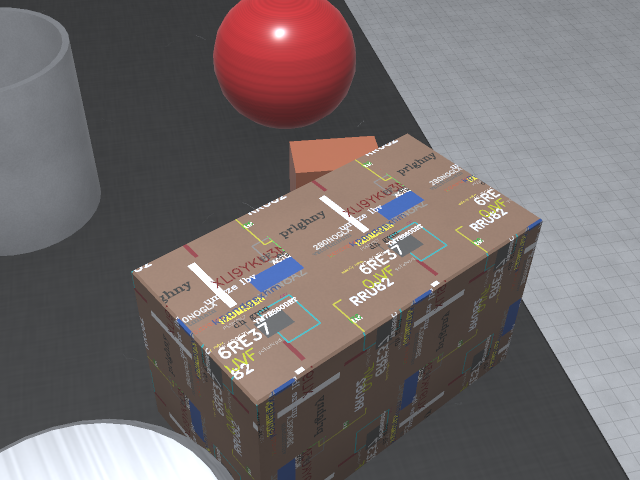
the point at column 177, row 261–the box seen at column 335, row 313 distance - 2 inches
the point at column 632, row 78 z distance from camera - 81 inches
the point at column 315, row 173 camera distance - 15 inches
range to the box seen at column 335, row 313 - 10 inches
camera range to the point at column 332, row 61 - 17 inches
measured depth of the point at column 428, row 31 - 87 inches
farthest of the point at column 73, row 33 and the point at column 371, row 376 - the point at column 73, row 33
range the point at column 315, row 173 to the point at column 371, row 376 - 6 inches
